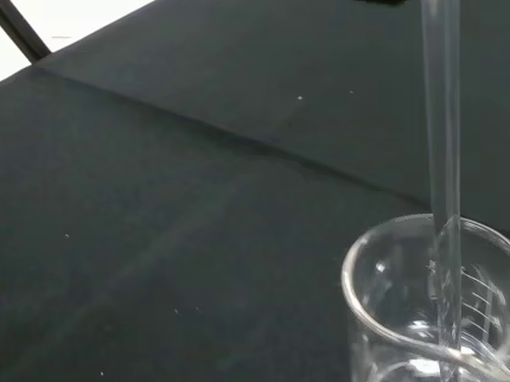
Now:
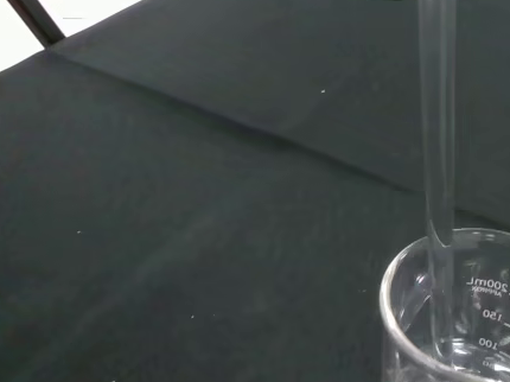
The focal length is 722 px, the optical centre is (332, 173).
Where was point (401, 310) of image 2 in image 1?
[365, 292]
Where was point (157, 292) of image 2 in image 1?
[142, 290]
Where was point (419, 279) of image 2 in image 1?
[382, 263]
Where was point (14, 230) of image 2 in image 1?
[5, 236]
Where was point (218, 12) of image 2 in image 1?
[200, 25]
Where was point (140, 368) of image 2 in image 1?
[127, 361]
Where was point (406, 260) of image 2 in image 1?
[369, 245]
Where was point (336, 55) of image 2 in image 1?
[313, 63]
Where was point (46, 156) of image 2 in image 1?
[35, 165]
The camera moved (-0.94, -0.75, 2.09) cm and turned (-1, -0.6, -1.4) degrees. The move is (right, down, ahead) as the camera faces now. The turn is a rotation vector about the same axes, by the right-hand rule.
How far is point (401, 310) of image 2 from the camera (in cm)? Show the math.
Match in image 1: (365, 292)
Lens distortion: small
Corrected for the turn = (365, 292) rotated by (1, 0.6, 1.4) degrees = (370, 280)
Disparity in x = 370 - 401 = -31 px
Pixels from centre = 370 - 332 = 38 px
Depth = (focal length × move right - pixels from centre × move ahead) / disparity = (722 × (-0.94) - 38 × 2.09) / (-31) = (-678.68 - 79.42) / (-31) = -758.1 / (-31) = 24.5 cm
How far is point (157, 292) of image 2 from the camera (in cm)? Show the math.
Match in image 1: (142, 290)
Lens distortion: small
Corrected for the turn = (142, 290) rotated by (1, 0.6, 1.4) degrees = (148, 272)
Disparity in y = 272 - 292 = -20 px
Pixels from centre = 272 - 173 = 99 px
Depth = (focal length × move down - pixels from centre × move ahead) / disparity = (722 × (-0.75) - 99 × 2.09) / (-20) = (-541.5 - 206.91) / (-20) = -748.41 / (-20) = 37.4 cm
